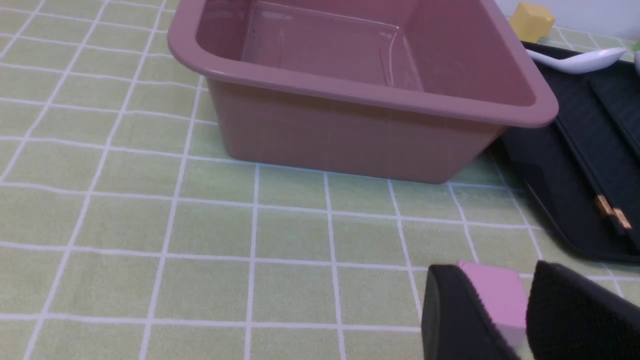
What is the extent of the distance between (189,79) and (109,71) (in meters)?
0.06

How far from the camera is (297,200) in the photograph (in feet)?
0.97

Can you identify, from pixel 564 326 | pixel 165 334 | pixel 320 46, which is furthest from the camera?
pixel 320 46

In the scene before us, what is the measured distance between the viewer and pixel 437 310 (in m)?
0.10

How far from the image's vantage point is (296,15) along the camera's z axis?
1.552 feet

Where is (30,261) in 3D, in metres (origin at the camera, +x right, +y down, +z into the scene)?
(-0.148, 0.039, 0.231)

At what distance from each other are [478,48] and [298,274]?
0.741 ft

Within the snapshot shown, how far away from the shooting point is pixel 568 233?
314mm

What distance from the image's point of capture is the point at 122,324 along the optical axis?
0.22 m

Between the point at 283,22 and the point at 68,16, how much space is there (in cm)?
19.3

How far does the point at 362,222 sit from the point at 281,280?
71 mm

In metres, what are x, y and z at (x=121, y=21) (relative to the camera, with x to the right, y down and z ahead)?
(-0.178, -0.145, 0.402)

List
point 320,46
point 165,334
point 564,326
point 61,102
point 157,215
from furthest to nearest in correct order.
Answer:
point 320,46, point 61,102, point 157,215, point 165,334, point 564,326

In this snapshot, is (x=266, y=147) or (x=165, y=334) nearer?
(x=165, y=334)

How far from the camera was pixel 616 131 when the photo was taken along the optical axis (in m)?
0.44

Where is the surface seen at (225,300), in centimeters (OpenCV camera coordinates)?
(-5.1, 6.1, 23.8)

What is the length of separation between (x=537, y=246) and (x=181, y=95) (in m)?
0.28

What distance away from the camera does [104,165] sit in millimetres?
284

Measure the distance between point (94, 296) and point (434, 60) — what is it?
13.05 inches

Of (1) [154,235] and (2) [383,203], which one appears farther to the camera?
(2) [383,203]

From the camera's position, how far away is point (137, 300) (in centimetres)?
22.8

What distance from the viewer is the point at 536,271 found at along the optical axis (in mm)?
112

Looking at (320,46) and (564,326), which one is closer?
(564,326)
